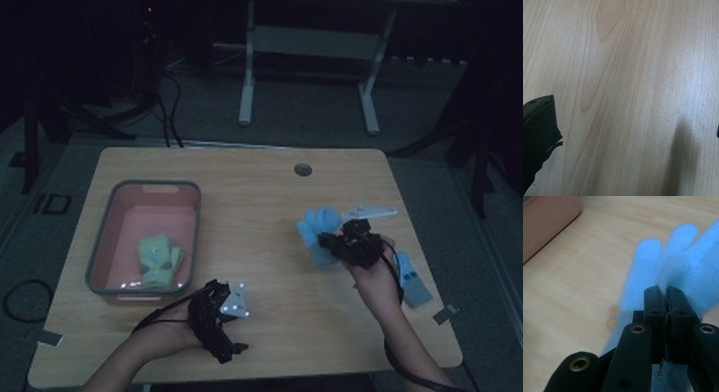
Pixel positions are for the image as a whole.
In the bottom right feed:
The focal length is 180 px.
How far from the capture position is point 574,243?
1.004 feet

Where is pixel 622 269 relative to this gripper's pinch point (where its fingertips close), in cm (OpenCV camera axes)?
(-2.1, -4.4, 14.6)

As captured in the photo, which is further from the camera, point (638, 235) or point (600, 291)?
point (638, 235)

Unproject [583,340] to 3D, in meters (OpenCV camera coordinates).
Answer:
(-0.043, 0.055, 0.216)

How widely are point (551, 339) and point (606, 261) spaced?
0.128 metres

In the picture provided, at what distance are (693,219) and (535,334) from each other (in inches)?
11.17

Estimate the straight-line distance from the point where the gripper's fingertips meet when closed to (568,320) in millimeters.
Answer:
156

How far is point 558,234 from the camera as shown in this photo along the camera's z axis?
0.327 meters

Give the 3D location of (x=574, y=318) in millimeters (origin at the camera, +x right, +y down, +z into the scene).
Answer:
(-59, 31, 234)

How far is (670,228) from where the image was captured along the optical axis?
275mm

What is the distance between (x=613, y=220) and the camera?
1.031ft

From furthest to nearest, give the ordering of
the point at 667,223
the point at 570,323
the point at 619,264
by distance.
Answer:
the point at 667,223 → the point at 619,264 → the point at 570,323

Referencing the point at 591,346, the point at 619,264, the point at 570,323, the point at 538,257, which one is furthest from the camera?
the point at 538,257

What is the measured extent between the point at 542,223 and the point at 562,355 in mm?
207

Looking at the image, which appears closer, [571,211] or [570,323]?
[570,323]

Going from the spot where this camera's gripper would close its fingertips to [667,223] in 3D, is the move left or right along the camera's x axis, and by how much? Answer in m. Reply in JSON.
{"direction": "right", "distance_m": 0.053}

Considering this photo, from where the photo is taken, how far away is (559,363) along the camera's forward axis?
8.27 inches

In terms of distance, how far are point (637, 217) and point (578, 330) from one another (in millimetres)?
210

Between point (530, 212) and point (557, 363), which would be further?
point (530, 212)

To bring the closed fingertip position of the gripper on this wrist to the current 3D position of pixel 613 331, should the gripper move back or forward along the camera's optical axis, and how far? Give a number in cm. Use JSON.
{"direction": "forward", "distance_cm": 10.2}

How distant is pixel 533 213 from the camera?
277mm

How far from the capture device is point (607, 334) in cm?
21.2

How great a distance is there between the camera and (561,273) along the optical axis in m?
0.279

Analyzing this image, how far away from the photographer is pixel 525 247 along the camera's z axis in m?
0.294

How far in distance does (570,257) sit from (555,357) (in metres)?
0.153

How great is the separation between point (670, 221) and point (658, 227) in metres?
0.022

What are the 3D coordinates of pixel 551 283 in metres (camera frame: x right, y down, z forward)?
(-0.100, -0.015, 0.273)
